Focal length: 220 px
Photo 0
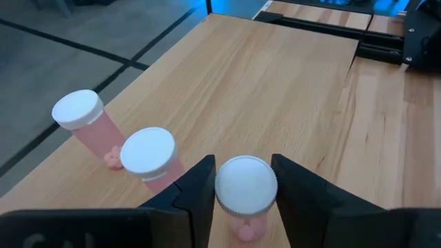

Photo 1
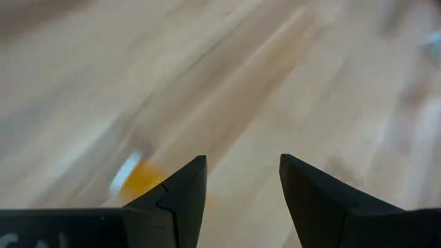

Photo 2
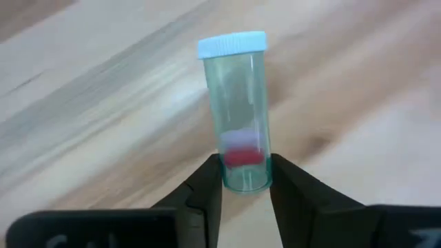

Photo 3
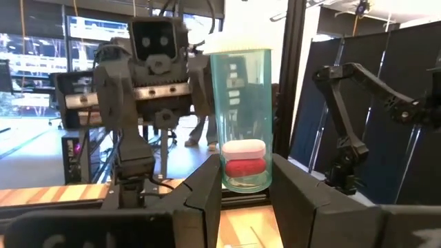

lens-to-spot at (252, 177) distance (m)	0.10
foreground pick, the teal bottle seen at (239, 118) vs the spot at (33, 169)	teal bottle seen at (239, 118)
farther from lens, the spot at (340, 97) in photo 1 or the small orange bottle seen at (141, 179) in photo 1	spot at (340, 97) in photo 1
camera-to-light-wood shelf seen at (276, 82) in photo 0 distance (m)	0.22
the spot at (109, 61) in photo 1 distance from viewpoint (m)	0.18
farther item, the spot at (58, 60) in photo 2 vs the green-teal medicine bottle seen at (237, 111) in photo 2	spot at (58, 60) in photo 2
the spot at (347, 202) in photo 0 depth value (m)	0.06
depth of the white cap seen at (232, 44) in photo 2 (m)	0.08
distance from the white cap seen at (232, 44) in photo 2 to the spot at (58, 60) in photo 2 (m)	0.13
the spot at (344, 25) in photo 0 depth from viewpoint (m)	0.53
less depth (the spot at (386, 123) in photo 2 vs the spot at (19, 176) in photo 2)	spot at (19, 176) in photo 2
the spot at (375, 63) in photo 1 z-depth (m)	0.31
